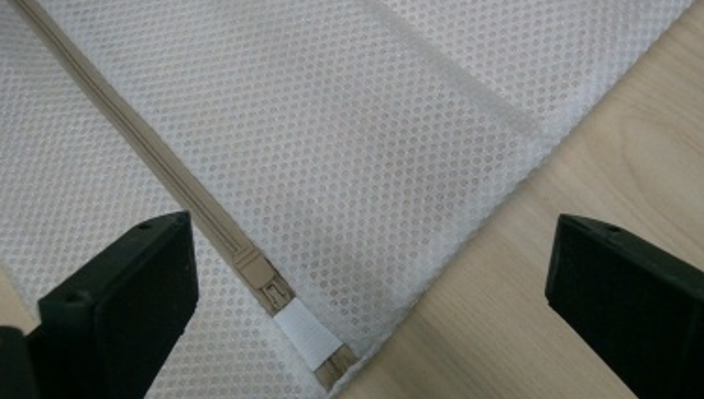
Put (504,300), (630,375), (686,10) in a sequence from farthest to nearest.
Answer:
(686,10) → (504,300) → (630,375)

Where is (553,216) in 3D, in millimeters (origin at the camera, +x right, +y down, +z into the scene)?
(78, 7, 160)

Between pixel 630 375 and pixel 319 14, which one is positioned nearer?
pixel 630 375

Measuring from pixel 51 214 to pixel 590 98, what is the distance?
232 mm

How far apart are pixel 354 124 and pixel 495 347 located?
102 mm

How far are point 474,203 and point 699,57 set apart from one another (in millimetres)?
110

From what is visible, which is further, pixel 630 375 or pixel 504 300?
pixel 504 300

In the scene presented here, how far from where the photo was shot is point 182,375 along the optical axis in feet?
0.503

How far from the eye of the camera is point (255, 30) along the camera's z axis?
0.183 m

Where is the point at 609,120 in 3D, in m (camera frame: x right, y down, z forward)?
(0.103, -0.032, 0.167)

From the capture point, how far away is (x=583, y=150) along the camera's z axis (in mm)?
165

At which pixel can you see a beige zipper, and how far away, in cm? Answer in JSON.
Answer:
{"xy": [154, 158], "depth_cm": 17.3}

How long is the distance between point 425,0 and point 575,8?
6.3 centimetres

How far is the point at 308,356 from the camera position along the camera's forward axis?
0.153m

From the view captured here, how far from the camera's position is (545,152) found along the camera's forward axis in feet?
0.542

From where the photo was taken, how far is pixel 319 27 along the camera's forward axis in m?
0.182

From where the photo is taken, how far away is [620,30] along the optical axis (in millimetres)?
174

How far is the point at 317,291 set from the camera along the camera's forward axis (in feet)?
0.518
